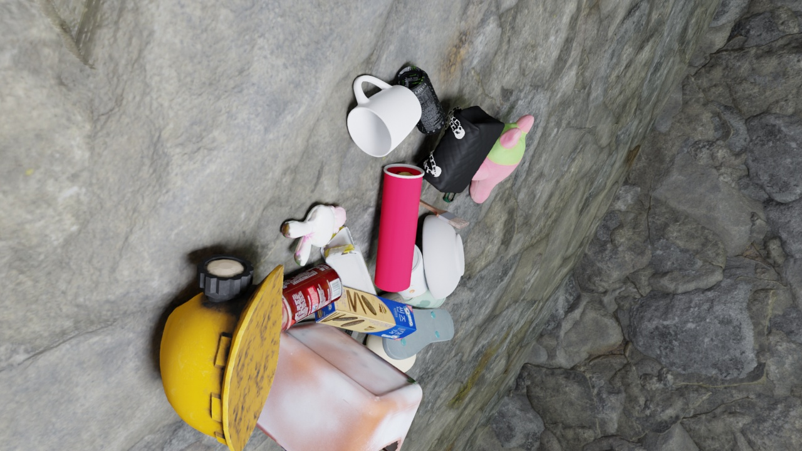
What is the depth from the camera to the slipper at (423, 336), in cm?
122.7
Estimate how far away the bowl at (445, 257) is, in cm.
119.4
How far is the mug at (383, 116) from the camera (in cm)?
84.6
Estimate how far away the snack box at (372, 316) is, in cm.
104.7
